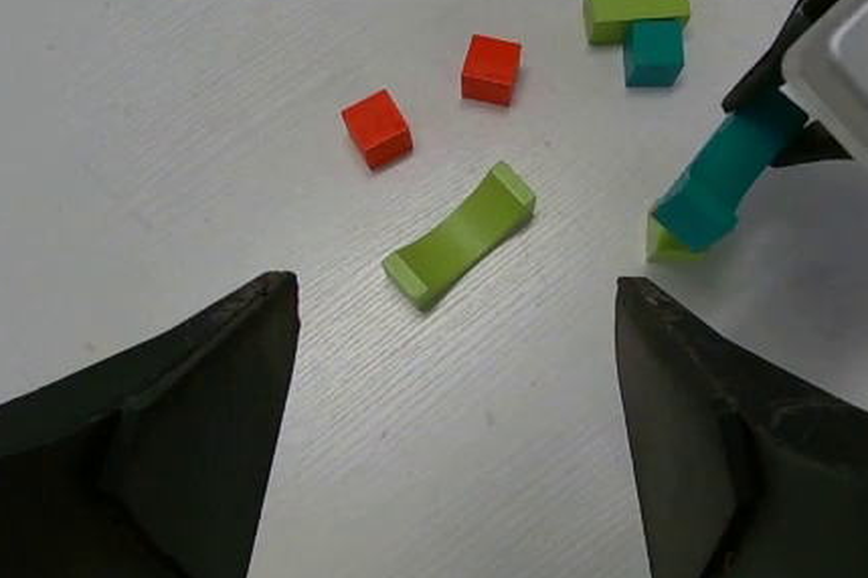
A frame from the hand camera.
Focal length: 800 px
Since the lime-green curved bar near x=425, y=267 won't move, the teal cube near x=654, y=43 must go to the left in the image to meet it.
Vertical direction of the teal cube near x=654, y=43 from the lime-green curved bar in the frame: up
